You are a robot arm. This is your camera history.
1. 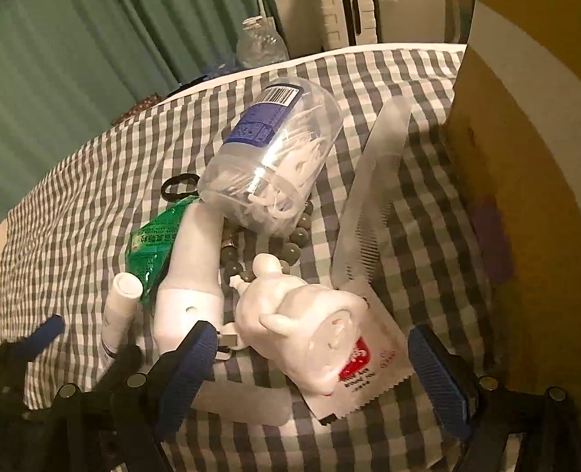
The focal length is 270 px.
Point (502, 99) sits eight centimetres from the camera.
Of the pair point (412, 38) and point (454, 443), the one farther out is point (412, 38).
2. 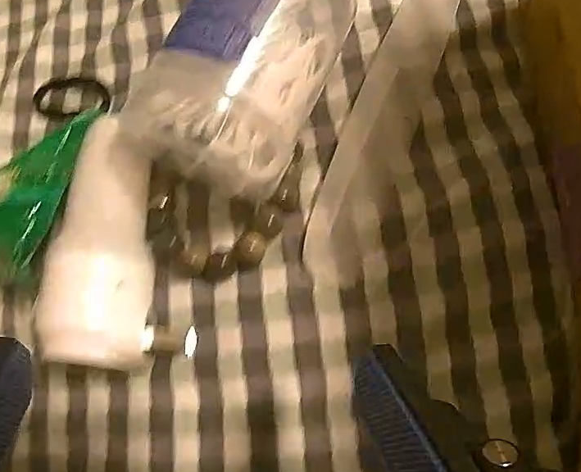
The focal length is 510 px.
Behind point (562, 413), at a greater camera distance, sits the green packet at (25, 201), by three centimetres.
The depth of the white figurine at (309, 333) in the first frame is ten centimetres.
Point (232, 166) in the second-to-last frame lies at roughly fourteen centimetres from the camera.
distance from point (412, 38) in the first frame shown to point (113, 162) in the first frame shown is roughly one hundred fifty-three centimetres
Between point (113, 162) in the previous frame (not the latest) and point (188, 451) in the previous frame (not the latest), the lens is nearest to point (188, 451) in the previous frame (not the latest).
